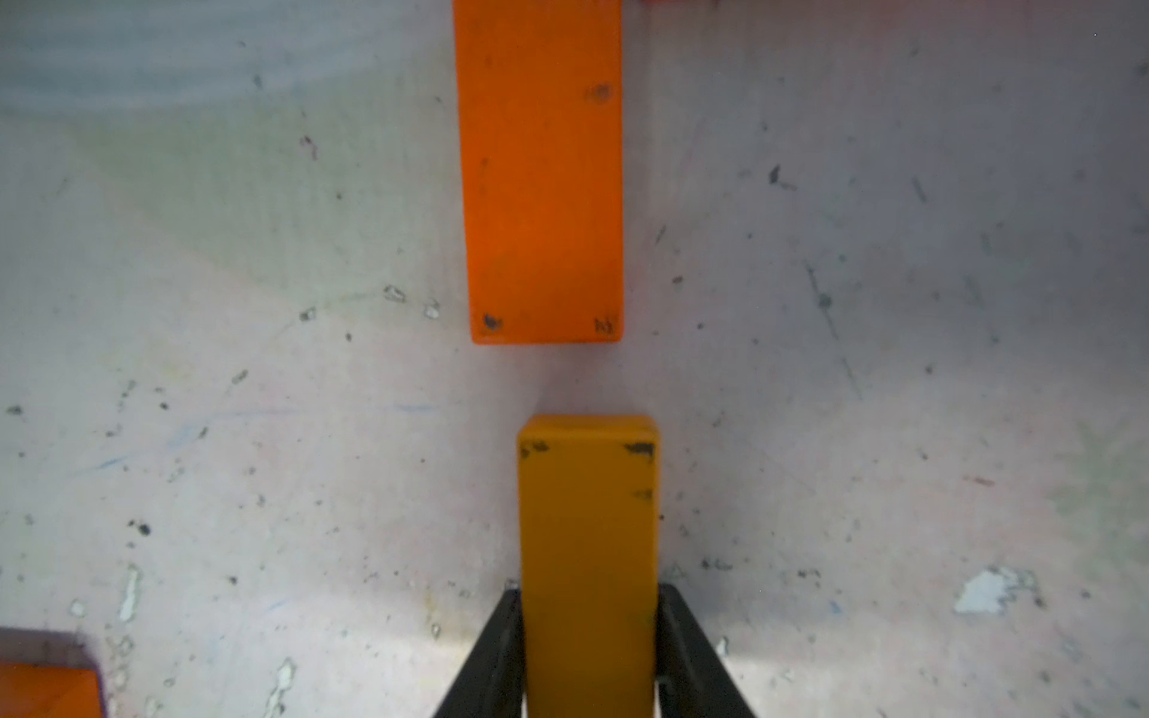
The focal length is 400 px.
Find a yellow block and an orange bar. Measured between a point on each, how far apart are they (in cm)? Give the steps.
Yellow block: pixel (616, 554), depth ≈ 7.9 cm
Orange bar: pixel (536, 53), depth ≈ 6.9 cm
Difference across the image ≈ 8.5 cm
Depth difference = 7.9 - 6.9 = 1.0 cm
Distance = sqrt(difference across the image^2 + depth difference^2) = sqrt(8.5^2 + 1.0^2) = 8.6 cm
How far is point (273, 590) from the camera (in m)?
0.104
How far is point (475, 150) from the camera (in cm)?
7.2
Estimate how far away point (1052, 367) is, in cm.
8.4
